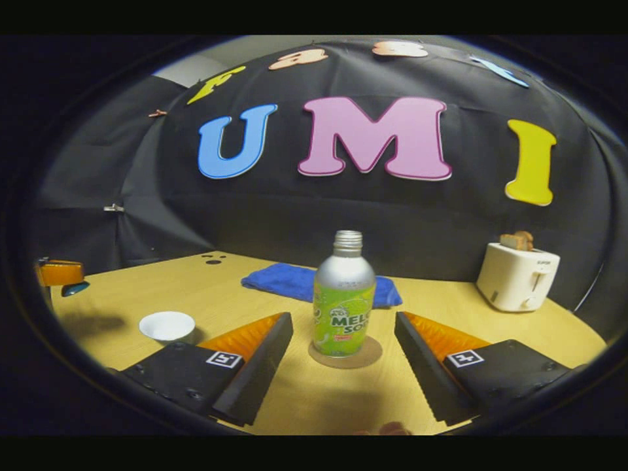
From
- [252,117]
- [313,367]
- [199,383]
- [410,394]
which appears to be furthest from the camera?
[252,117]

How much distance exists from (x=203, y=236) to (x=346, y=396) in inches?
31.78

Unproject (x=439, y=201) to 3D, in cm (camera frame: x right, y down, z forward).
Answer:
(30.8, -10.5, 46.3)

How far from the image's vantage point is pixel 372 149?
496mm

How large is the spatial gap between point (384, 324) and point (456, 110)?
0.609 meters

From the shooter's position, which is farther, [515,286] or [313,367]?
[515,286]

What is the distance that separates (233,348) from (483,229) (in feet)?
1.938

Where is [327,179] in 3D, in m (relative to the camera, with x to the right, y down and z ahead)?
(0.034, -0.172, 0.560)

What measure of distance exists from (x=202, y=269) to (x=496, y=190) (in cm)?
84.4

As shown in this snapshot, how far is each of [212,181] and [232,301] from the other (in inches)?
21.02

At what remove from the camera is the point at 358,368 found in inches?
7.55

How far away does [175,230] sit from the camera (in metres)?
0.783

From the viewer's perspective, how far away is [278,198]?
0.627m

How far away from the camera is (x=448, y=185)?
0.444 m

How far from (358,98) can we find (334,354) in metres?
0.654

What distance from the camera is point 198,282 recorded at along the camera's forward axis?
45.7 centimetres

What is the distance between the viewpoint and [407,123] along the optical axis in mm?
444

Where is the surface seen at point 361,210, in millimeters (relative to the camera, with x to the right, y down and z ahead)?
(122, -75, 547)

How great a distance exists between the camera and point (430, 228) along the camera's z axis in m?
0.489

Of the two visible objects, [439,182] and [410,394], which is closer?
[410,394]

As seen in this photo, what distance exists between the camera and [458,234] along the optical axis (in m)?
0.461

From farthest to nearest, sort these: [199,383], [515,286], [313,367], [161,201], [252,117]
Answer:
[161,201], [252,117], [515,286], [313,367], [199,383]

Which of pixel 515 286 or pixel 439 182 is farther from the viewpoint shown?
pixel 439 182
